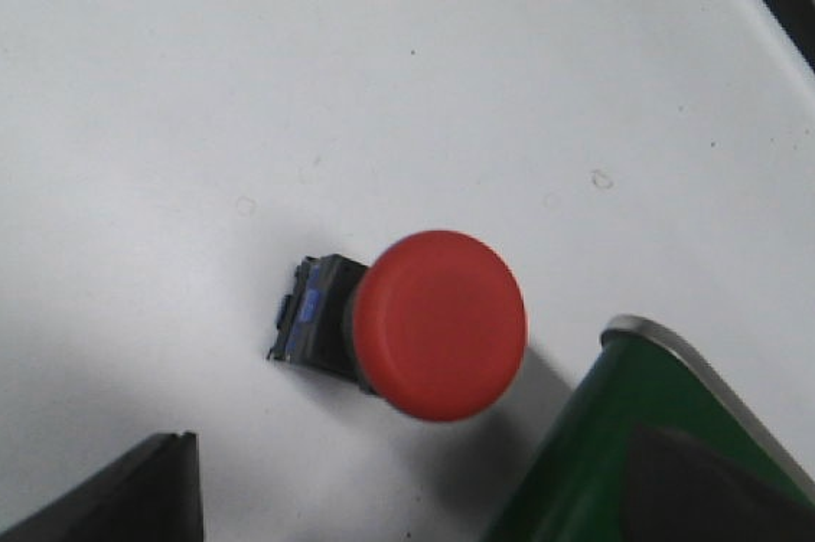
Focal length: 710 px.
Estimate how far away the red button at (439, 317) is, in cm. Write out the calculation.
True size ≈ 3.9 cm
Endpoints: (439, 231), (439, 420)
Apparent size = 420 − 231 = 189 px
Depth = focal length × true size ÷ apparent size = 710 × 3.9 ÷ 189 = 14.7 cm
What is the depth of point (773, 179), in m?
0.293
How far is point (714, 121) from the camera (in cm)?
28.1
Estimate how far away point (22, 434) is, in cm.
17.8
